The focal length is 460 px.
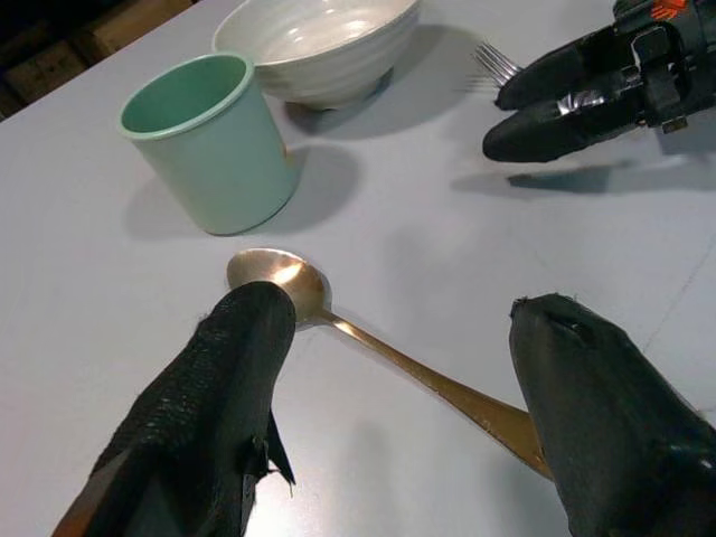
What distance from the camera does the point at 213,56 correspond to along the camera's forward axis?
0.865ft

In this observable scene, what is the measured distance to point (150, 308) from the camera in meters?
0.266

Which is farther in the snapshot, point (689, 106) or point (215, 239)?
point (215, 239)

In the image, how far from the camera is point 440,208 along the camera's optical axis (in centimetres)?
25.5

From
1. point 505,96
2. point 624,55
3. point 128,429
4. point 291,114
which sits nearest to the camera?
point 128,429

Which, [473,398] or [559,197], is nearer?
[473,398]

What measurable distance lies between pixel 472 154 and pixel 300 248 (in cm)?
11.9

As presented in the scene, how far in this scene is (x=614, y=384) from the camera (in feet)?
0.217

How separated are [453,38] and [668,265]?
0.260m

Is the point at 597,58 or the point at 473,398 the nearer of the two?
the point at 473,398

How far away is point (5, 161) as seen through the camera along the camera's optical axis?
445mm

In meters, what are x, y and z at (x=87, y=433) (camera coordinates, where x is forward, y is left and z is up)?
(0.225, 0.136, -0.080)

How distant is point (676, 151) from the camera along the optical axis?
236mm

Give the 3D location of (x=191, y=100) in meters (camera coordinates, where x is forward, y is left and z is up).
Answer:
(0.279, 0.105, 0.108)

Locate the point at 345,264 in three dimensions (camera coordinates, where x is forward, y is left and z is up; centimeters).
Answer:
(24.8, 0.8, 0.4)

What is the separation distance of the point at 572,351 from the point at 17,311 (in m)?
0.343

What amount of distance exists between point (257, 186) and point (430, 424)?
0.534 ft

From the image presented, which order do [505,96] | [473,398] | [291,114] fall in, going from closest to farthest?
[473,398]
[505,96]
[291,114]

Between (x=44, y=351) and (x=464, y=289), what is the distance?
0.812ft

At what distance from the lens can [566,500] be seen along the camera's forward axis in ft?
0.259

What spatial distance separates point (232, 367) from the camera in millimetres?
68

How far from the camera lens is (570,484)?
77 millimetres

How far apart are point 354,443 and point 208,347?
13.2 cm
